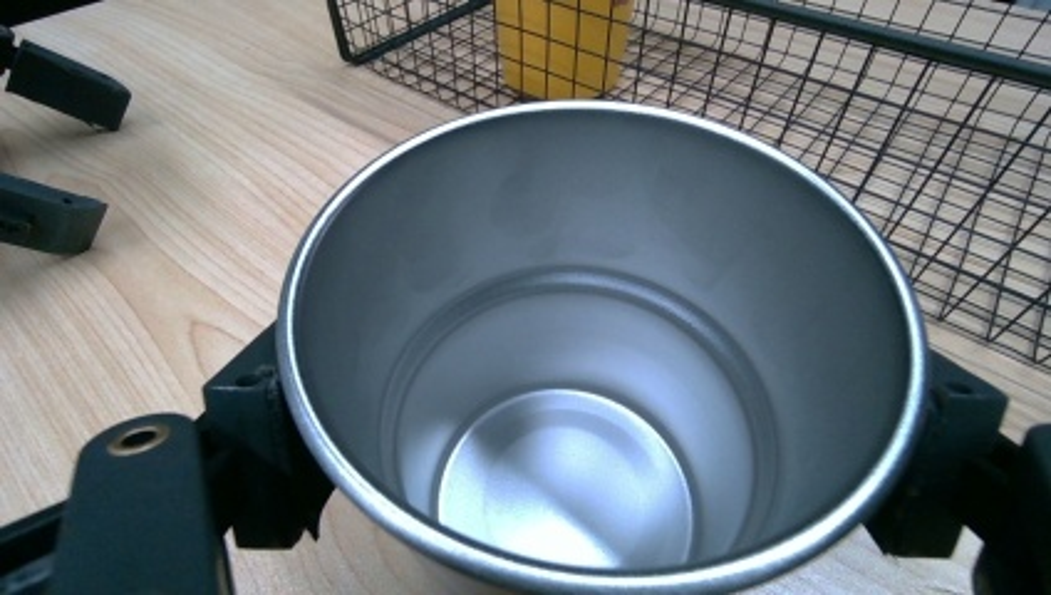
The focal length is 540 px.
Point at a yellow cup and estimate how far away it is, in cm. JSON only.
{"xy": [556, 26], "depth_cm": 23.1}
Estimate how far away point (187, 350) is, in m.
0.170
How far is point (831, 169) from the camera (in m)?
0.222
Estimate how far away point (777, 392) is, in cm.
8.5
